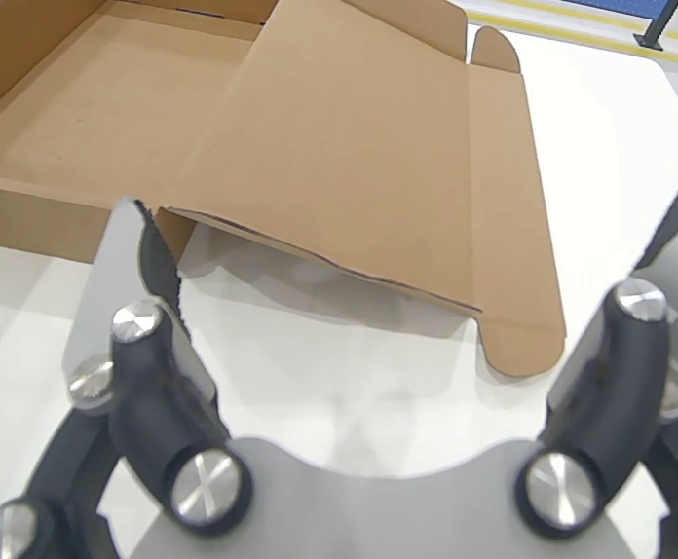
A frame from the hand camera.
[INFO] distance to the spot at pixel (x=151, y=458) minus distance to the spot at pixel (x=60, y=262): -24 cm
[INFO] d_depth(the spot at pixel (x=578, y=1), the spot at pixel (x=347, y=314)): 174 cm
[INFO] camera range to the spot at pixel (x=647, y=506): 27 cm
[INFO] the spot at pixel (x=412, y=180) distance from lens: 35 cm
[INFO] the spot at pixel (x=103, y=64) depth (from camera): 42 cm
